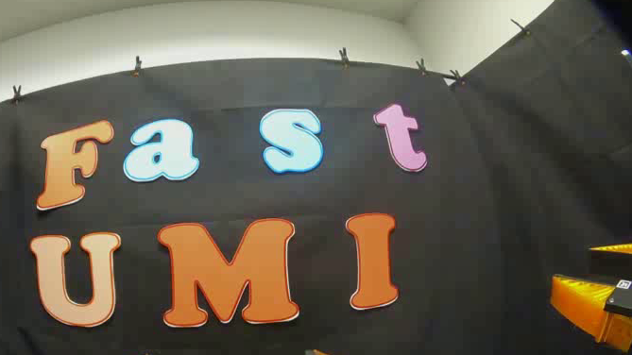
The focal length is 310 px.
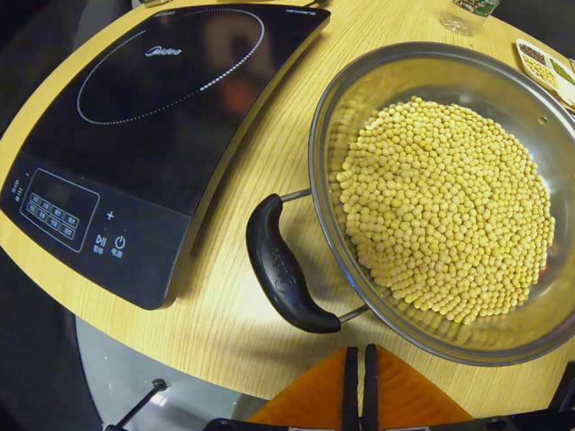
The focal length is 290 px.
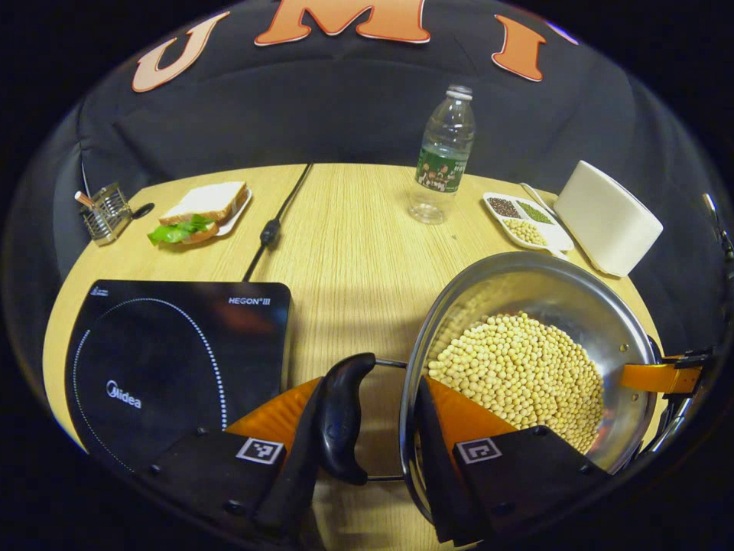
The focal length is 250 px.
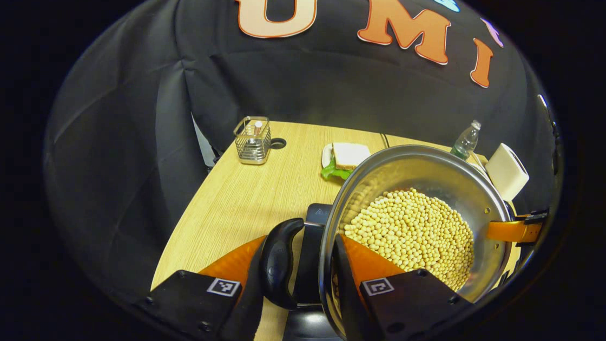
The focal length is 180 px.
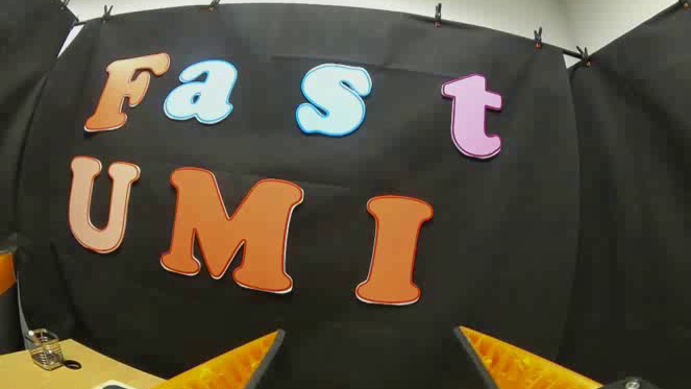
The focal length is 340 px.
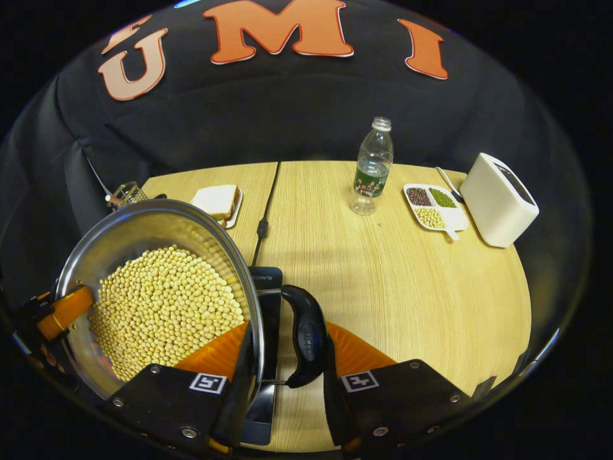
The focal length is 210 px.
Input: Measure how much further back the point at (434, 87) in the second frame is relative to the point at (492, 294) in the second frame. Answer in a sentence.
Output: Taking the point at (492, 294) in the second frame as the reference, the point at (434, 87) in the second frame is farther away by 0.05 m.
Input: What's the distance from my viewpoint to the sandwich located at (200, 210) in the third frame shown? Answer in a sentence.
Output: The sandwich located at (200, 210) in the third frame shown lies at roughly 0.24 m from the camera.
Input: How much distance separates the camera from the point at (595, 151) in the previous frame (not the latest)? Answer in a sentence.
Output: Seen from the camera, the point at (595, 151) in the previous frame (not the latest) lies at a depth of 0.79 m.
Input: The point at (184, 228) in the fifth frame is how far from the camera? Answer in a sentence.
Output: The distance between the lens and the point at (184, 228) in the fifth frame is 0.75 m.
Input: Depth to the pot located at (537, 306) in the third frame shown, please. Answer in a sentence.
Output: The distance from the camera to the pot located at (537, 306) in the third frame shown is 0.20 m.
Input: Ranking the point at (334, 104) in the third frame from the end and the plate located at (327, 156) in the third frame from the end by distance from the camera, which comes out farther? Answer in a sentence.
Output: Between the plate located at (327, 156) in the third frame from the end and the point at (334, 104) in the third frame from the end, the one that lies farther from the camera is the point at (334, 104) in the third frame from the end.
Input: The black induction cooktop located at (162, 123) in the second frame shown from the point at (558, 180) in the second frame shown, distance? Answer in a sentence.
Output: From the black induction cooktop located at (162, 123) in the second frame shown to the point at (558, 180) in the second frame shown it is 0.35 m.
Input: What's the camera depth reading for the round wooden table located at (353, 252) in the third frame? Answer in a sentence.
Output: From the lens, the round wooden table located at (353, 252) in the third frame is about 0.26 m away.
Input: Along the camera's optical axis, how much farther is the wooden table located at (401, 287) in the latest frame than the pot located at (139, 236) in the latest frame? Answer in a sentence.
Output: The range offset of the wooden table located at (401, 287) in the latest frame beyond the pot located at (139, 236) in the latest frame is 0.14 m.
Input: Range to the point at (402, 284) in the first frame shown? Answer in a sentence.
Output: The range from the camera to the point at (402, 284) in the first frame shown is 0.77 m.
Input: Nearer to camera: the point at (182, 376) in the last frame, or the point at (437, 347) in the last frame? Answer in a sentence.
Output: Between the point at (182, 376) in the last frame and the point at (437, 347) in the last frame, the one closer to the camera is the point at (182, 376) in the last frame.
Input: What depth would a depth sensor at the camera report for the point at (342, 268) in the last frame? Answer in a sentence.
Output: The distance from the camera to the point at (342, 268) in the last frame is 0.35 m.
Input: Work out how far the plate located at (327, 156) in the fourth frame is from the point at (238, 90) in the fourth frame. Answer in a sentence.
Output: Between the plate located at (327, 156) in the fourth frame and the point at (238, 90) in the fourth frame, the distance is 0.45 m.
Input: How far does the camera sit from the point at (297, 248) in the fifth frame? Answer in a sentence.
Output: In camera coordinates, the point at (297, 248) in the fifth frame has a depth of 0.75 m.
